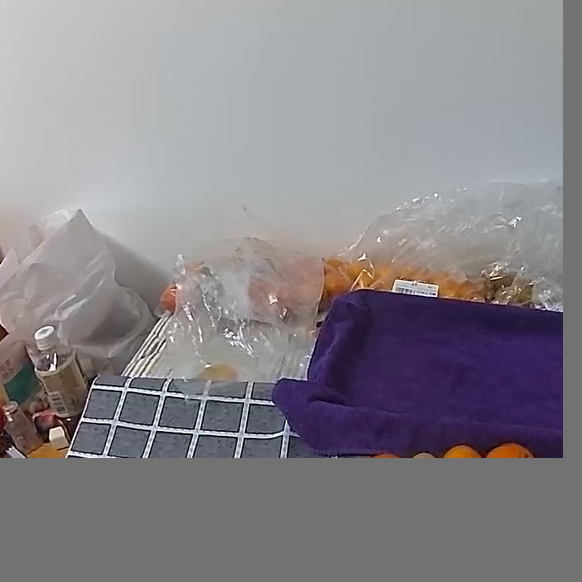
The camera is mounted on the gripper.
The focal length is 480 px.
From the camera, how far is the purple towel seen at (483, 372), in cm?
The purple towel seen at (483, 372) sits about 43.0 cm away.
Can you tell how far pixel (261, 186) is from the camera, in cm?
67.8 cm, roughly.
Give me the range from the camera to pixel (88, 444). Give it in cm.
Its depth is about 38.8 cm.
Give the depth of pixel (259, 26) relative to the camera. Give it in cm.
Looks like 60.6 cm.
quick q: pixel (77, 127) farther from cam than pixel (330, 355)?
Yes
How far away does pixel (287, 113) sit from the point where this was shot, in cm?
63.6 cm or so.
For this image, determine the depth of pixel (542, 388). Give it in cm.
Somewhere near 39.3 cm.
